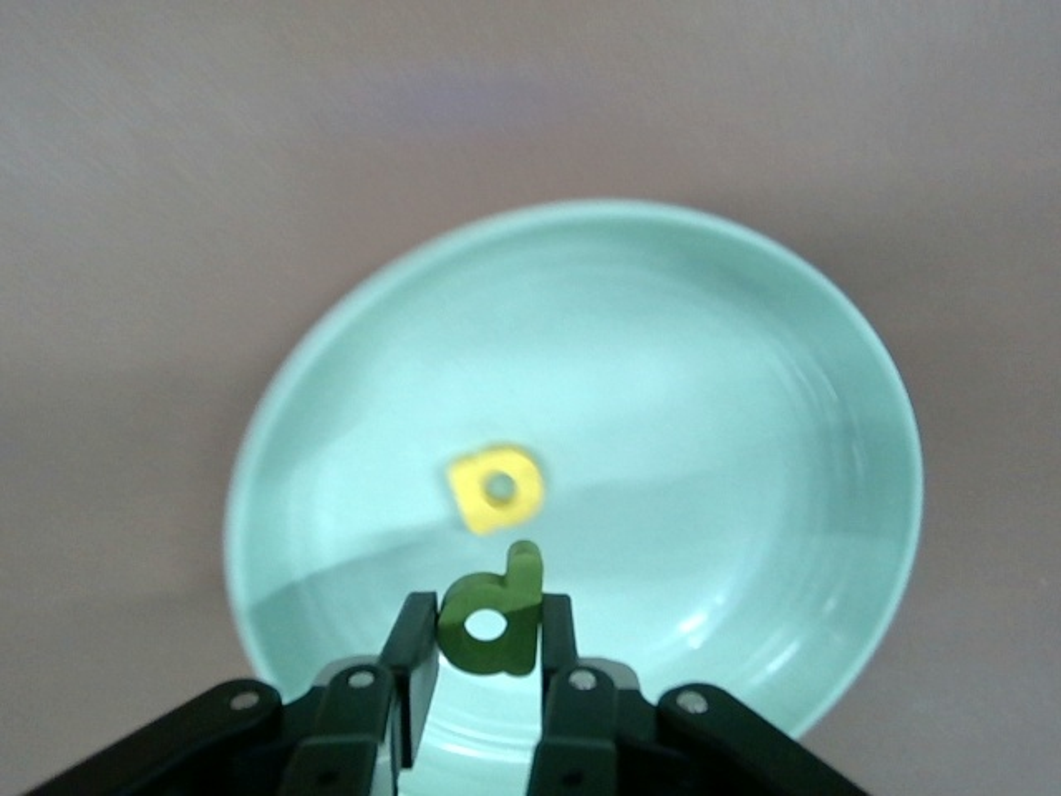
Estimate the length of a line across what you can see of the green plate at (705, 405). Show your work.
Physical size ≈ 18.7 cm
Edges: (247, 434), (920, 482)
Apparent size = √((920 - 247)² + (482 - 434)²) = 675 px
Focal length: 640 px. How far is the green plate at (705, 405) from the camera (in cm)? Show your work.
Depth = focal length × physical size / apparent size = 640 × 18.7 / 675 = 17.7 cm
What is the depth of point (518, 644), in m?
0.146
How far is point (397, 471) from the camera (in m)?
0.188
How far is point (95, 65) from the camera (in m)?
0.154
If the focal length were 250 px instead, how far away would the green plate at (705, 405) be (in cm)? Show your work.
Depth = focal length × physical size / apparent size = 250 × 18.7 / 675 = 6.9 cm
